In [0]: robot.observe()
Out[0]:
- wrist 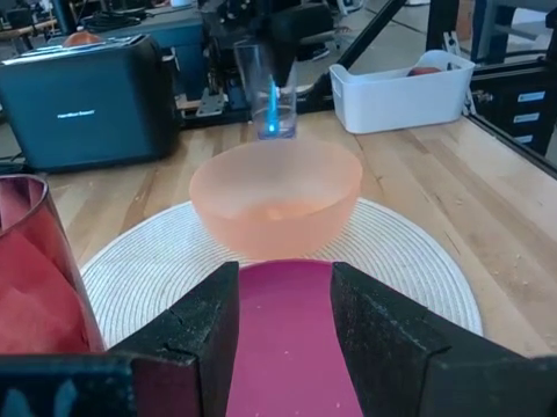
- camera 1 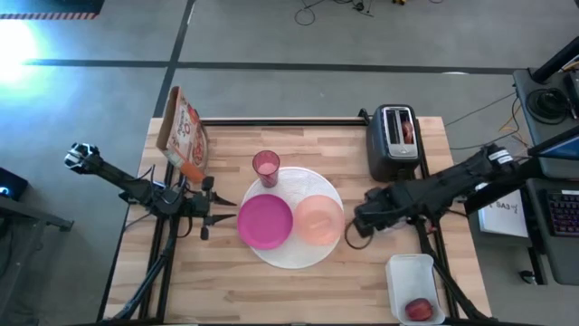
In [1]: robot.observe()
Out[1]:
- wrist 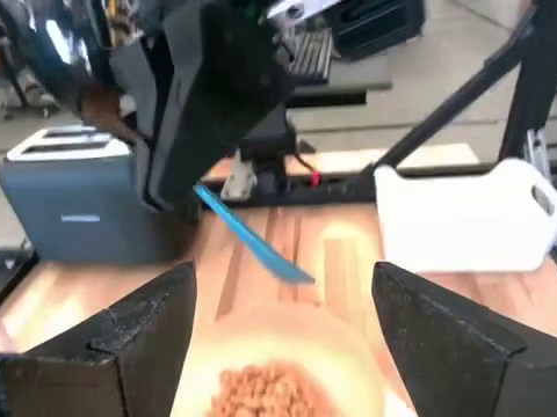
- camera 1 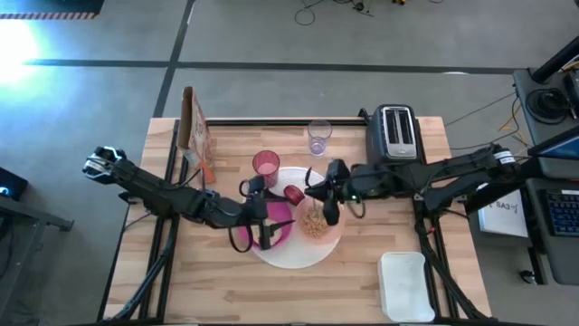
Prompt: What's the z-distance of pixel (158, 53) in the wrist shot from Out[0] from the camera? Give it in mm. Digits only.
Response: 558

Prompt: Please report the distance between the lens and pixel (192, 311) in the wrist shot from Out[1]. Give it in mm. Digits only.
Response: 98

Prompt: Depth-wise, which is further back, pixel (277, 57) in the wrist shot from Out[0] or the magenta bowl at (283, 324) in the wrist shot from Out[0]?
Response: pixel (277, 57) in the wrist shot from Out[0]

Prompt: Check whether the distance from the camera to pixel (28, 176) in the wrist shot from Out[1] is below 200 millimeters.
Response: no

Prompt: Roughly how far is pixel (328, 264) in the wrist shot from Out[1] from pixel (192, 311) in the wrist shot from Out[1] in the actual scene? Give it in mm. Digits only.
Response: 427

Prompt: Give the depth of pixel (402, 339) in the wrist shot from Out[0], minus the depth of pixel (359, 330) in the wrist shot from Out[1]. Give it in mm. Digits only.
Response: -354

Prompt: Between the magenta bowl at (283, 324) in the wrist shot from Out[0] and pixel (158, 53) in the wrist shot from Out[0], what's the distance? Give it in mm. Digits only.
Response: 457

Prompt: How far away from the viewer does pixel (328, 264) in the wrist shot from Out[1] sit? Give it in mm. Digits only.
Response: 513

